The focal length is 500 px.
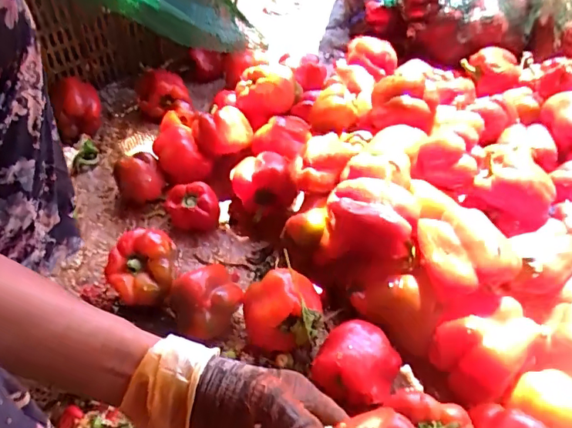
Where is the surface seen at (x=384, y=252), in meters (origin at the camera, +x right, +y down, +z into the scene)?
(0.131, 0.052, 0.666)

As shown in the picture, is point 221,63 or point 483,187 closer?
point 483,187

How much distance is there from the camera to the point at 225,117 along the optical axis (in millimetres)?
835

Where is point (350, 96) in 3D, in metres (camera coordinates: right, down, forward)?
(0.110, -0.200, 0.849)

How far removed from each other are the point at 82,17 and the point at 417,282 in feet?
2.41

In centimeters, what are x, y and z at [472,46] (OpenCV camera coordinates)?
(41.0, -36.8, 109.5)

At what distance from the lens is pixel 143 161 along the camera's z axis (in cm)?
80.2

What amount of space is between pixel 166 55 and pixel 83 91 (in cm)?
28.4

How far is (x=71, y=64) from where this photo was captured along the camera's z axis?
94.6 cm

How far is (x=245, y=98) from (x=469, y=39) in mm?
538

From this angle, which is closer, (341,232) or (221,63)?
(341,232)

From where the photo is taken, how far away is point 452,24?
101.0cm

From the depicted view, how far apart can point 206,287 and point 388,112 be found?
0.40 meters

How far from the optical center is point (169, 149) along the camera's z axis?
85.1 cm

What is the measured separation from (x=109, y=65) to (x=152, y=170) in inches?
12.97

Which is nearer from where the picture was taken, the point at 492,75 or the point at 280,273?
the point at 280,273

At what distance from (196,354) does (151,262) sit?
0.34 metres

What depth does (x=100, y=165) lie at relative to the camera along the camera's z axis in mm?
906

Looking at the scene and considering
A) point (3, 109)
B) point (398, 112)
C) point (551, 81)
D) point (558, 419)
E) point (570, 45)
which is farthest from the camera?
point (570, 45)

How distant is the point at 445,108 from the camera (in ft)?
2.69

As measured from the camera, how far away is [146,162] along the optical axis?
0.80 meters

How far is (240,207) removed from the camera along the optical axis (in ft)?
2.69

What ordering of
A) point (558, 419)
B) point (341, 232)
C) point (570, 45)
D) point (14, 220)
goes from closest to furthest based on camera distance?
point (14, 220), point (558, 419), point (341, 232), point (570, 45)
